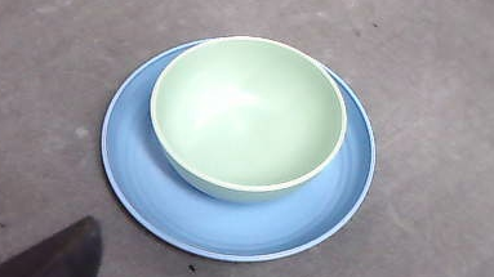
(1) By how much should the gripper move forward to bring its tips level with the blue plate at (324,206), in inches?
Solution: 10
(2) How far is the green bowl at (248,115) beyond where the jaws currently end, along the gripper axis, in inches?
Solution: 13
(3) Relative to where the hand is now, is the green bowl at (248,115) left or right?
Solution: left
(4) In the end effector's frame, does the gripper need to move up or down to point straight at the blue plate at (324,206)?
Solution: down
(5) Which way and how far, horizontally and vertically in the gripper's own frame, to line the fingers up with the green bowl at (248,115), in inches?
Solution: left: 2; down: 4
